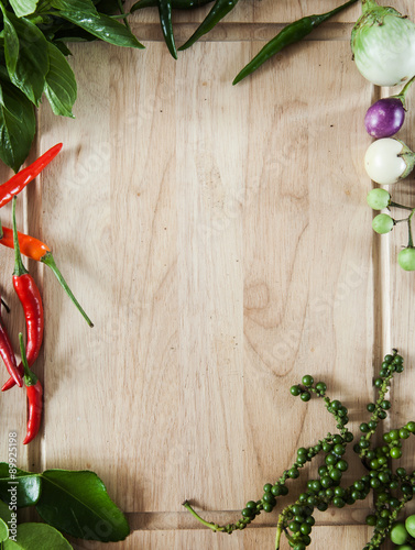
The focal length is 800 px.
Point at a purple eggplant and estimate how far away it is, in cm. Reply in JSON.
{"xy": [384, 118], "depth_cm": 40.2}
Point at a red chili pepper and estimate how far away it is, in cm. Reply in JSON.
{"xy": [31, 397], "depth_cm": 41.1}
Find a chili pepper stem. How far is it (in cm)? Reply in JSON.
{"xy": [17, 246], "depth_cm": 40.1}
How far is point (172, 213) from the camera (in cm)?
42.0
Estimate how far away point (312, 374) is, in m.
0.42
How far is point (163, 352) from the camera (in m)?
0.42
